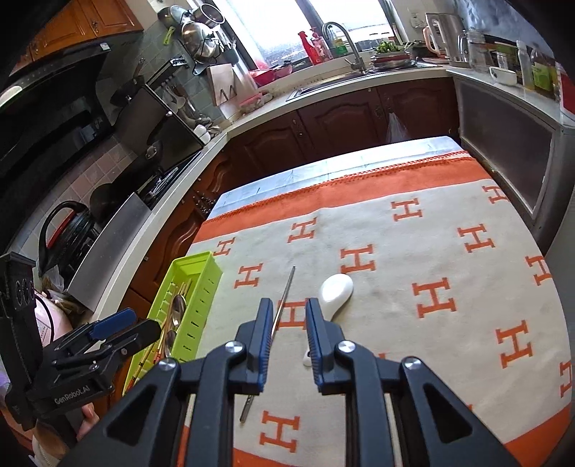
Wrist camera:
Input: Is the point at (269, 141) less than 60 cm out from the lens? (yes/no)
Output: no
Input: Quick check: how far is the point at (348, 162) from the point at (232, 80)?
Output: about 108 cm
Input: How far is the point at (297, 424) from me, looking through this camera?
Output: about 17 cm
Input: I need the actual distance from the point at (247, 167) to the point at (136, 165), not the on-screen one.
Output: about 57 cm
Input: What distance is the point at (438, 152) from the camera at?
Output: about 35 cm
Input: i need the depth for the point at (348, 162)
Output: about 46 cm
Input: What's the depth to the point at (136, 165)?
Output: about 63 cm
